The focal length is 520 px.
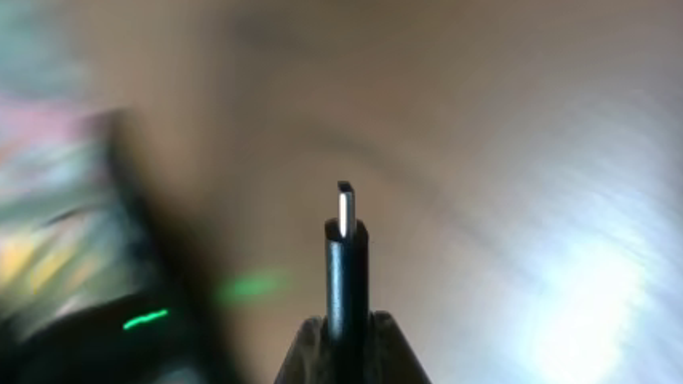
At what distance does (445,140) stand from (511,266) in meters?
0.044

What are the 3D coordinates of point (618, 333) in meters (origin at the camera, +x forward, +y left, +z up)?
(0.136, -0.071, -0.036)

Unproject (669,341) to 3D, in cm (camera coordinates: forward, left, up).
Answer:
(12.6, -7.9, -3.6)

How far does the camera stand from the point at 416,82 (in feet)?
0.574

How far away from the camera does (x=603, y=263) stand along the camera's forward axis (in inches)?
5.33

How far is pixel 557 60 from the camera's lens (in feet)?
0.446

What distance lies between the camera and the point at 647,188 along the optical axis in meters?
0.124

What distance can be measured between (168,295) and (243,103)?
149 mm

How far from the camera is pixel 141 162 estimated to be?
40.9 centimetres

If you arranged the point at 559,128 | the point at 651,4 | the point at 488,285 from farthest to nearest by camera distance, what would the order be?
the point at 488,285
the point at 559,128
the point at 651,4

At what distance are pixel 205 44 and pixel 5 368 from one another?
201 millimetres

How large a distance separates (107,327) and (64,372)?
3.4 centimetres

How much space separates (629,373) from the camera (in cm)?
13.5

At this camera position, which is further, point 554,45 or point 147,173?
point 147,173

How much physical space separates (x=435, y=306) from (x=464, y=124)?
6.5 cm

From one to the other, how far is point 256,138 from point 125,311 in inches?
6.01

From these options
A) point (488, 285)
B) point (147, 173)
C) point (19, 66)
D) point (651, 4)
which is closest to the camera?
point (651, 4)

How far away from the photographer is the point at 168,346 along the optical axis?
325 millimetres

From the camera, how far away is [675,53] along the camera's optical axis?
0.376 feet

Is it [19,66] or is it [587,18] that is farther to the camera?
[19,66]

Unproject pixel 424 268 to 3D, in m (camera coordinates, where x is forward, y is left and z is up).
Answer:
(0.186, -0.029, -0.027)

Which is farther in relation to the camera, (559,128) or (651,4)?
(559,128)

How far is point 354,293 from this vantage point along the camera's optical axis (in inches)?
3.38
